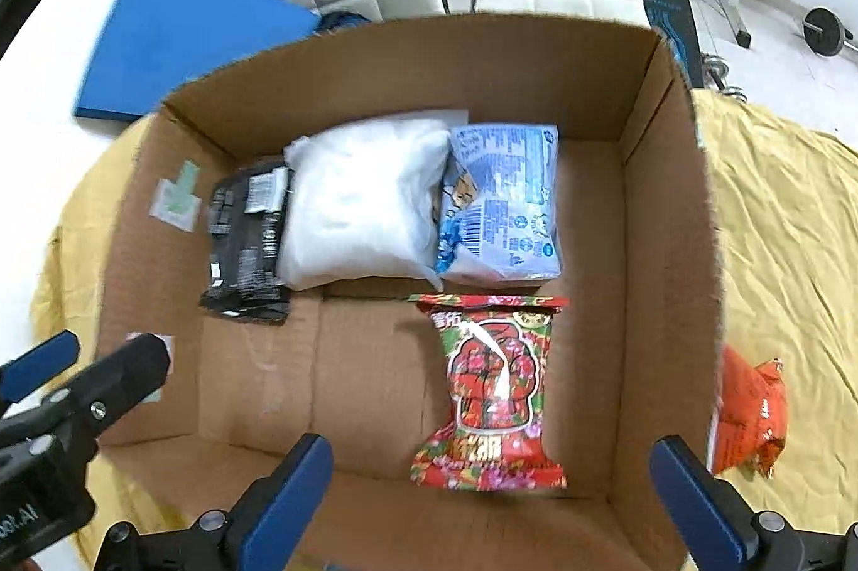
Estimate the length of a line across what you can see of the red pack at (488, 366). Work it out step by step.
Physical size ≈ 11.6 cm
Endpoints: (488, 296), (488, 491)
Size in the image = 491 - 296 = 195 px
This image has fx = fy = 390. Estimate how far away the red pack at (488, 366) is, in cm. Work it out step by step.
Depth = focal length · physical size / size in the image = 390 · 11.6 / 195 = 23.2 cm
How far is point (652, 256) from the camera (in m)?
0.20
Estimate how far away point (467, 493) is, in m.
0.23
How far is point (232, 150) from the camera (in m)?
0.25
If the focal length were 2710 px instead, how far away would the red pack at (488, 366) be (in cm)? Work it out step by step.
Depth = focal length · physical size / size in the image = 2710 · 11.6 / 195 = 161.2 cm
